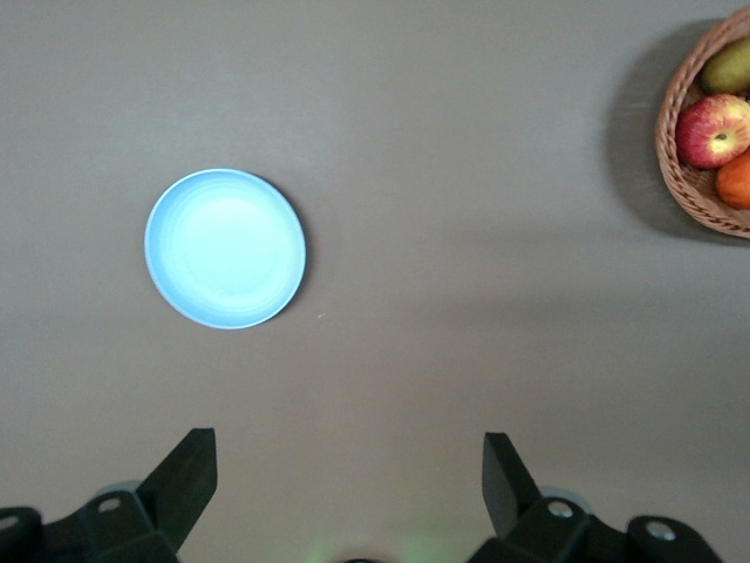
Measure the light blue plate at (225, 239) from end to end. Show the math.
Real size: about 20.2 cm
Edge pixels: (144, 249), (305, 249)
Apparent size = 305 - 144 = 161 px
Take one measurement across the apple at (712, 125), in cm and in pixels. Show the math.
Real size: about 7.5 cm
Edge pixels: (712, 95), (712, 168)
Apparent size = 168 - 95 = 73 px
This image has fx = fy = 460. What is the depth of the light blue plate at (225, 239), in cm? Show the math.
Distance = focal length * real size / apparent size = 460 * 20.2 / 161 = 57.7 cm
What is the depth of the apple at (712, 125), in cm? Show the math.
Distance = focal length * real size / apparent size = 460 * 7.5 / 73 = 47.3 cm
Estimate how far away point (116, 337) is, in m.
0.618
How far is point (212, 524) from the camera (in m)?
0.681
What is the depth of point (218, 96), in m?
0.546
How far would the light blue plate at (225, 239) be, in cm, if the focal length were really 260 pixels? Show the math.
Distance = focal length * real size / apparent size = 260 * 20.2 / 161 = 32.6 cm
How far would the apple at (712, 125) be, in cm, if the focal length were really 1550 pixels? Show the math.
Distance = focal length * real size / apparent size = 1550 * 7.5 / 73 = 159.2 cm
